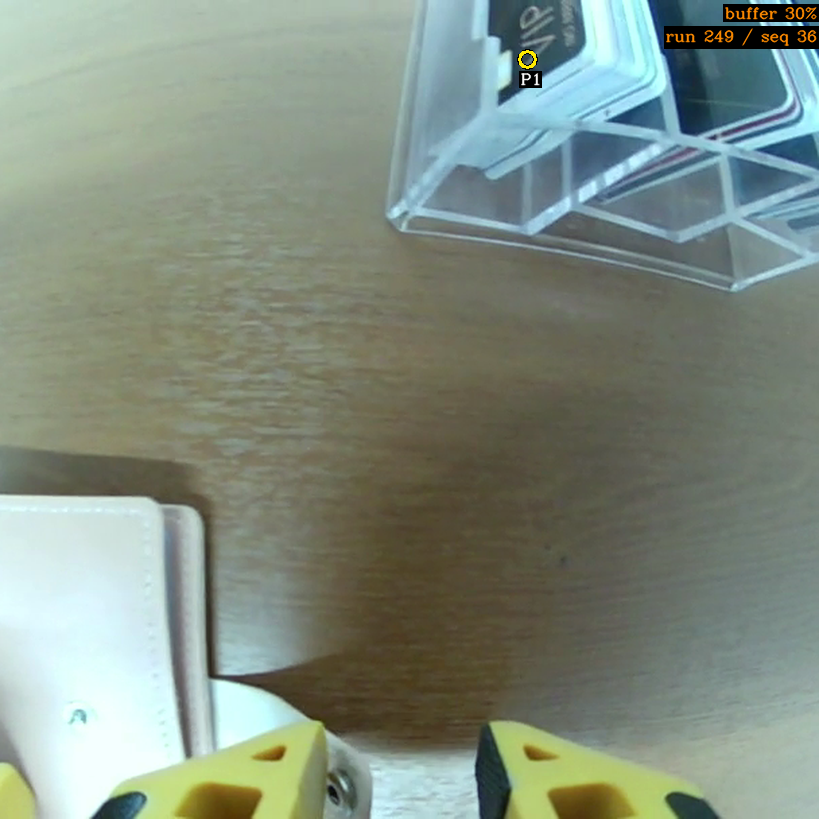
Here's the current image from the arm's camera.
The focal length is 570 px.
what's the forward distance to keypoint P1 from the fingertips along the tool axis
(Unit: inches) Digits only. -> 2.3
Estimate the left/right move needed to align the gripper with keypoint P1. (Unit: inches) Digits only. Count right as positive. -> 0.7
